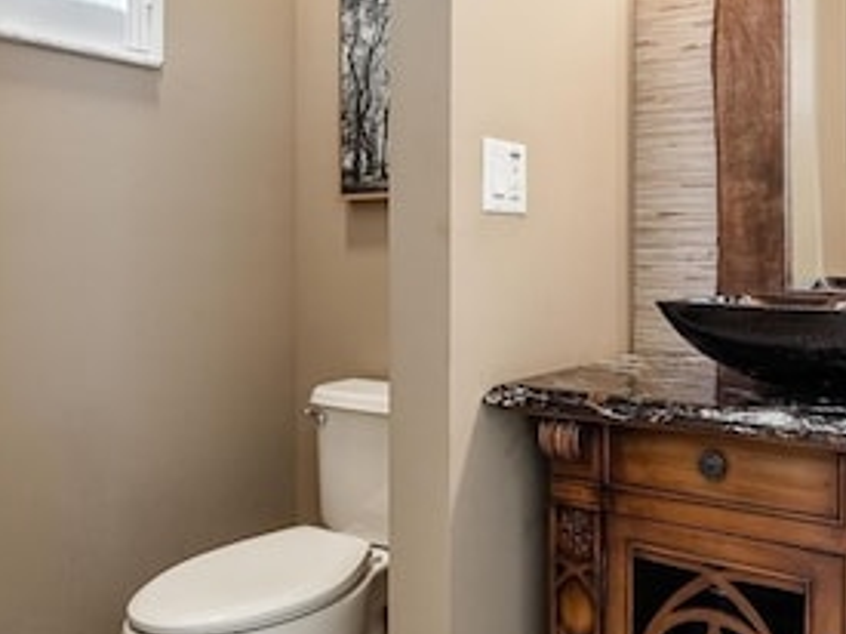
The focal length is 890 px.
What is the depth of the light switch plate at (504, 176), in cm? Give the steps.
Edges: (504, 139), (504, 215)
Actual size ≈ 12.4 cm
Apparent size = 215 - 139 = 76 px
Distance = focal length * actual size / apparent size = 890 * 12.4 / 76 = 145.2 cm
